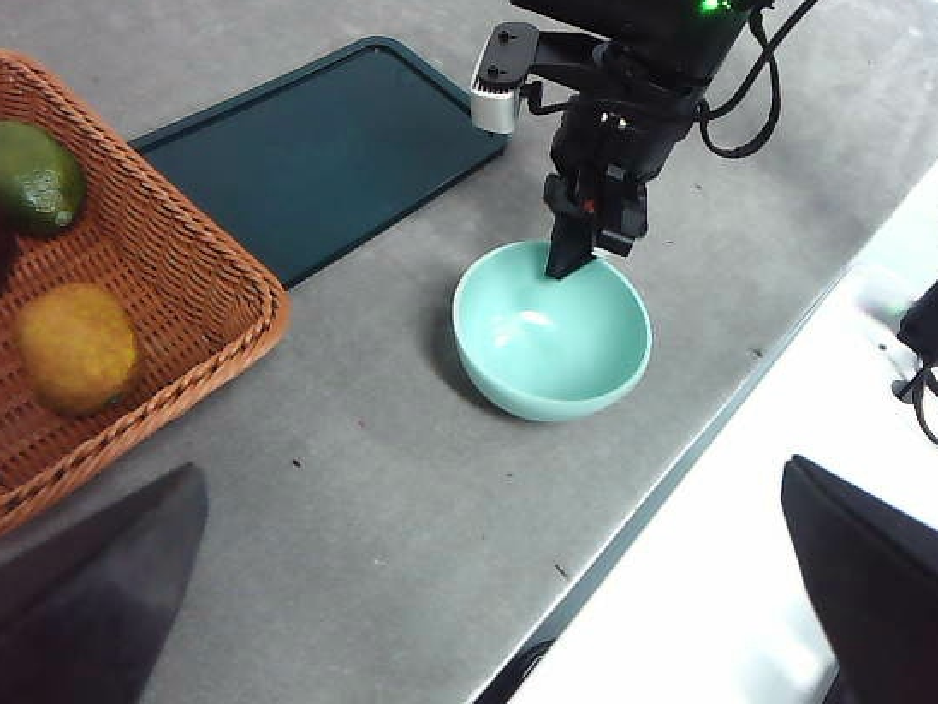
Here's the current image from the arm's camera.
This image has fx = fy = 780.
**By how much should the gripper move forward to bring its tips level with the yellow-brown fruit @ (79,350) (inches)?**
About 10.0 inches

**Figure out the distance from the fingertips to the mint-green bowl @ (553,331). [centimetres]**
About 38.6 centimetres

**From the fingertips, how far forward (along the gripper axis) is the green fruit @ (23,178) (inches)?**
About 13.3 inches

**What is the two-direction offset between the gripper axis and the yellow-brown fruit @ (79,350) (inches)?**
Left 8.3 inches / down 3.7 inches

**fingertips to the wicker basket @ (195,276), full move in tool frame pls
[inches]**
Left 6.9 inches / down 3.1 inches / forward 12.7 inches

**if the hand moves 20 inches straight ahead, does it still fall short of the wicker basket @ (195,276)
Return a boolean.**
False

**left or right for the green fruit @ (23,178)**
Left

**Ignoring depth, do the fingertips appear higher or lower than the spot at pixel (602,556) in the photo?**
Higher

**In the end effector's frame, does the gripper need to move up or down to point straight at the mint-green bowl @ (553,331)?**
Down

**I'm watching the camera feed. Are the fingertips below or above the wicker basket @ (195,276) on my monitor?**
Below

